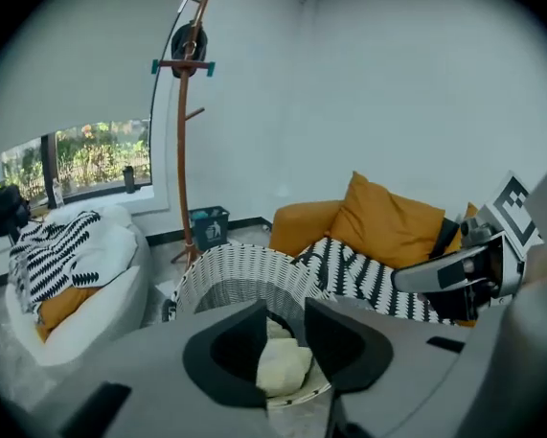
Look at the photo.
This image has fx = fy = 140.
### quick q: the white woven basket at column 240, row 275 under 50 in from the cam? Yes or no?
Yes

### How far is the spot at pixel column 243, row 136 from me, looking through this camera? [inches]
41.2 in

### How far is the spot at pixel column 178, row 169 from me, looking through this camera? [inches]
20.7 in

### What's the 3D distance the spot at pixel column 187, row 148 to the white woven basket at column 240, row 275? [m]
0.905 m

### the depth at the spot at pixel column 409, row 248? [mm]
441 mm

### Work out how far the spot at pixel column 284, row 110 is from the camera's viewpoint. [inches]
44.2 in

